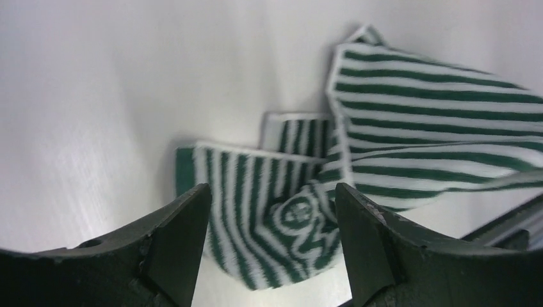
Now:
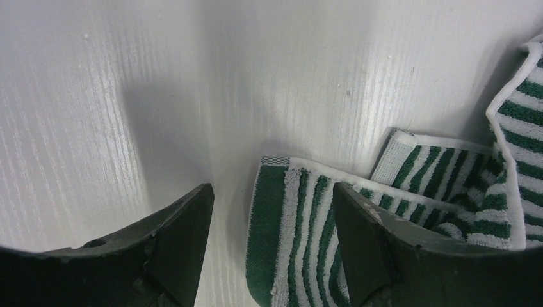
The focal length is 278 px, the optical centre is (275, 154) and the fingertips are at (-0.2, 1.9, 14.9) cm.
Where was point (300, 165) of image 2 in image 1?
[204, 146]
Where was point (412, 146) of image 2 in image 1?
[283, 122]
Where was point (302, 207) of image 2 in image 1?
[211, 174]
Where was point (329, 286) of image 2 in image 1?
[249, 232]
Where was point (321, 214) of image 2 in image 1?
[229, 179]
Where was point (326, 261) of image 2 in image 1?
[242, 214]
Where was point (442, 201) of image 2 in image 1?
[321, 157]
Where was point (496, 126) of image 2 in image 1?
[334, 99]
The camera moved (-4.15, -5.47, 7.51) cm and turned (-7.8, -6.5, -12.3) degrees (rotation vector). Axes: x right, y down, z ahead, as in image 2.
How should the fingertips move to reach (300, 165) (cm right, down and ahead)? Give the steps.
Same point in image 1: (204, 146)
Lens distortion: small
Corrected for the turn = (204, 146) rotated by (7.8, 6.5, 12.3) degrees = (243, 97)
Shift in y = 97 - 165 = -68 px
Pixels from centre = 97 - 154 = -57 px
Depth = (focal length * move down - pixels from centre * move ahead) / shift = (278 * (-5.47) - (-57) * 7.51) / (-68) = (-1520.66 - (-428.07)) / (-68) = -1092.59 / (-68) = 16.1 cm
Right of the camera = (x - centre x) * depth / focal length = (300 - 275) * 16.1 / 278 = 1.4 cm
Down from the camera = (y - centre y) * depth / focal length = (165 - 154) * 16.1 / 278 = 0.6 cm
From the fingertips = (right, down, depth) - fingertips = (1.4, 0.6, 16.1) - (-0.2, 1.9, 14.9) = (1.6, -1.3, 1.2) cm
Would the fingertips close on that exact spot? no
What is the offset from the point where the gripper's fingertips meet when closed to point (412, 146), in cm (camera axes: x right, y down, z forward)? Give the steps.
Same point in image 1: (283, 122)
Lens distortion: small
Corrected for the turn = (283, 122) rotated by (7.8, 6.5, 12.3) degrees = (326, 88)
Shift in x = 326 - 412 = -86 px
Pixels from centre = 326 - 275 = 51 px
Depth = (focal length * move right - pixels from centre * move ahead) / shift = (278 * (-4.15) - 51 * 7.51) / (-86) = (-1153.7 - 383.01) / (-86) = -1536.71 / (-86) = 17.9 cm
Right of the camera = (x - centre x) * depth / focal length = (412 - 275) * 17.9 / 278 = 8.8 cm
Down from the camera = (y - centre y) * depth / focal length = (146 - 154) * 17.9 / 278 = -0.5 cm
From the fingertips = (right, down, depth) - fingertips = (8.8, -0.5, 17.9) - (-0.2, 1.9, 14.9) = (9.0, -2.4, 3.0) cm
Would the fingertips close on that exact spot? no
